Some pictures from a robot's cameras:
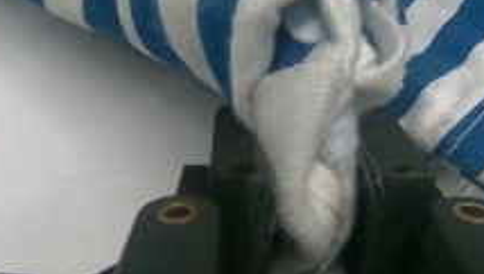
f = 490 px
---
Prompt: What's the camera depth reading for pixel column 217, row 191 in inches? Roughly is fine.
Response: Close to 3 inches.

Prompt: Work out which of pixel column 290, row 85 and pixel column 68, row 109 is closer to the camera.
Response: Pixel column 290, row 85 is the nearer one.

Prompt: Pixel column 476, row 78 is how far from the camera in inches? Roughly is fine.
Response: Around 3 inches.

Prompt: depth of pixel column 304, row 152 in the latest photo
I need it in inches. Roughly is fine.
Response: It's roughly 3 inches from the lens.

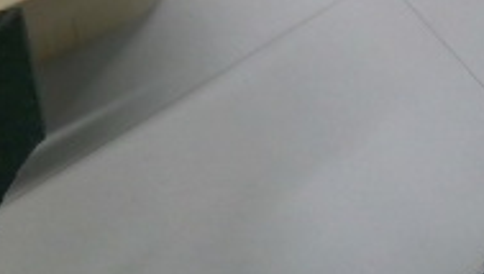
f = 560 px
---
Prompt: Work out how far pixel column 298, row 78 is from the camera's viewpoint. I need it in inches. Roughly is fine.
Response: Close to 8 inches.

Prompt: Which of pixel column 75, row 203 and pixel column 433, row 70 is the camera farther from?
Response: I think pixel column 433, row 70.

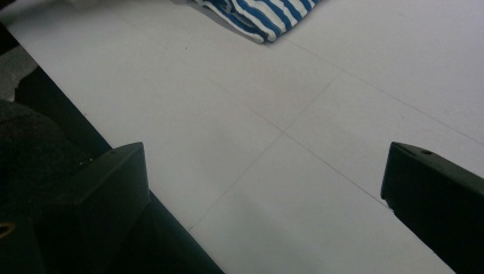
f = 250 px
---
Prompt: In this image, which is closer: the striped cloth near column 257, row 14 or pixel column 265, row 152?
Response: Looks like pixel column 265, row 152.

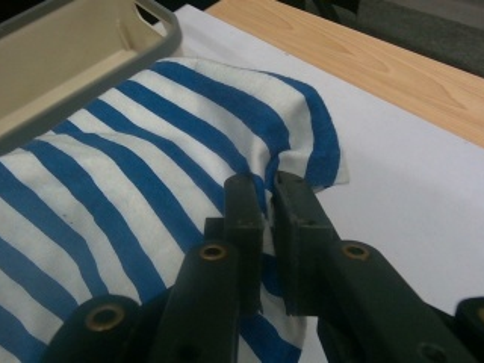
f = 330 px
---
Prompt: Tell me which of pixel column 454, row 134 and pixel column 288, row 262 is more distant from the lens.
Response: Pixel column 454, row 134 is further away.

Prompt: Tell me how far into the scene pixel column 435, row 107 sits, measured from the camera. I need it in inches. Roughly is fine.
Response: Pixel column 435, row 107 sits about 12 inches away.

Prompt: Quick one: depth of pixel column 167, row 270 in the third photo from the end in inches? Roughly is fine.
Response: Roughly 7 inches.

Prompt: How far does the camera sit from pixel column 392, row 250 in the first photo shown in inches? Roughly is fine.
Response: I'd say 3 inches.

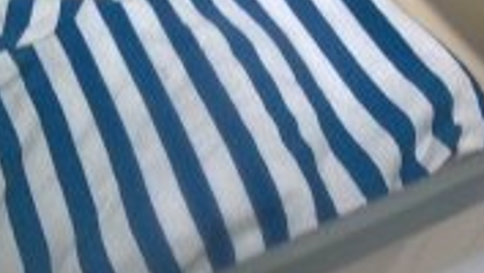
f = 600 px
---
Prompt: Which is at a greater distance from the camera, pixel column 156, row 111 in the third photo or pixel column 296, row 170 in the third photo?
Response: Farther: pixel column 156, row 111 in the third photo

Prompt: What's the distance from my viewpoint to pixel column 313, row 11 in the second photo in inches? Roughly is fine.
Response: Around 8 inches.

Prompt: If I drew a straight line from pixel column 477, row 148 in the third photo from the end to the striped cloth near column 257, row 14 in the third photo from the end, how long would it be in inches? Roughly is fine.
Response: ~9 inches

